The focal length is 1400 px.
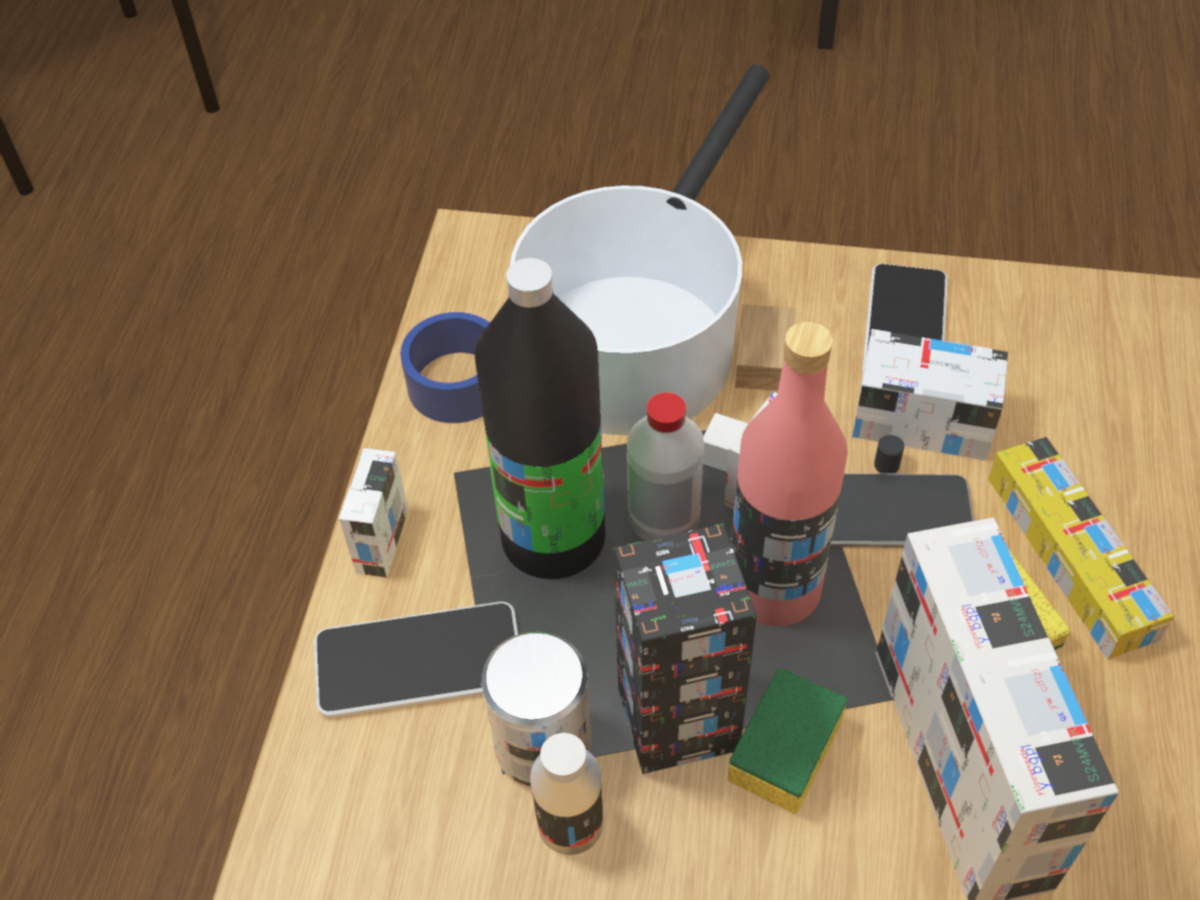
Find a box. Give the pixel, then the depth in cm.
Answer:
(990,715), 88.4 cm

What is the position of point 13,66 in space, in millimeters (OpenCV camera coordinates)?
(-1174, -768, 2810)

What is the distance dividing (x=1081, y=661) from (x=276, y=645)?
1.231m

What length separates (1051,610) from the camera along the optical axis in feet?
3.600

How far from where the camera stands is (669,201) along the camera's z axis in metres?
1.268

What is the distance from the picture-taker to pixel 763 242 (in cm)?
138.5

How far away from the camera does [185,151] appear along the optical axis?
264.1 cm

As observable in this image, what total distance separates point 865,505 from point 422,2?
2066mm

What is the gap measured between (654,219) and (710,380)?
16.9cm

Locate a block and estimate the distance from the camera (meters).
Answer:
[762,346], 1.261 meters

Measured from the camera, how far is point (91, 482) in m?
2.177

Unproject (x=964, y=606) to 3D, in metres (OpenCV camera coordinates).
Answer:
(0.242, 0.104, 0.933)

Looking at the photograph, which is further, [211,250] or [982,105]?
[982,105]

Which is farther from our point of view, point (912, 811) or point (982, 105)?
point (982, 105)

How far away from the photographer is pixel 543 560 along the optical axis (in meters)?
1.131

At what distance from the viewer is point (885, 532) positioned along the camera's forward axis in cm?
116.3

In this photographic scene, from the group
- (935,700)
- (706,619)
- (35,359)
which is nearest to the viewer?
(706,619)

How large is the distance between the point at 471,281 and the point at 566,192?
1.224 meters

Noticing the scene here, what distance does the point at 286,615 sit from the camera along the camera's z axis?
6.638 ft
